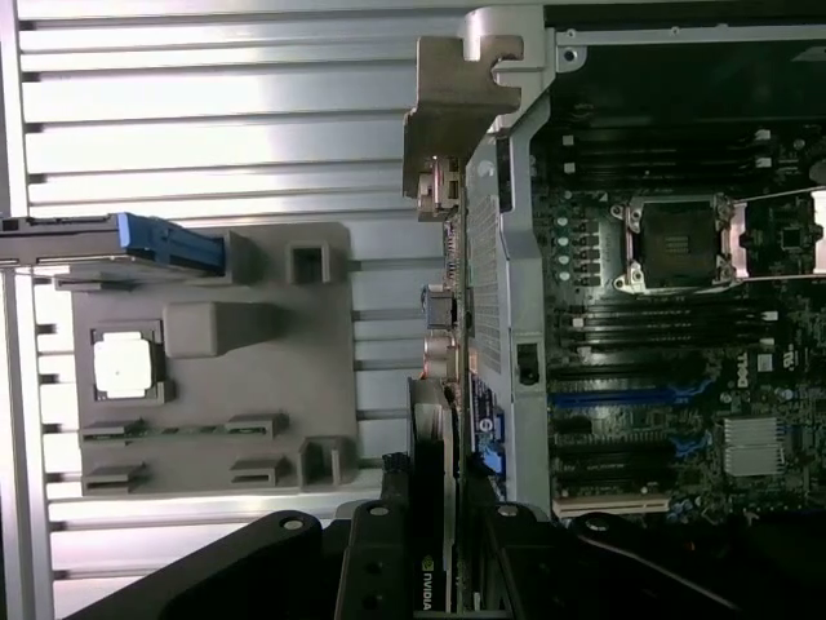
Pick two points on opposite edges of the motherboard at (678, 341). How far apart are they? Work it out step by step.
Physical size ≈ 30.5 cm
Endpoints: (678, 127), (678, 522)
Apparent size = 522 - 127 = 395 px
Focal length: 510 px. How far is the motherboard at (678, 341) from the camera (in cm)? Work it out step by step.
Distance from the camera = focal length * physical size / apparent size = 510 * 30.5 / 395 = 39.4 cm
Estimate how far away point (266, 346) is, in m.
0.40
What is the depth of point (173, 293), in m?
0.40
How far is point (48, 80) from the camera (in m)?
0.40
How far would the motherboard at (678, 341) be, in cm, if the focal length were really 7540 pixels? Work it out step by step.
Distance from the camera = focal length * physical size / apparent size = 7540 * 30.5 / 395 = 582.2 cm
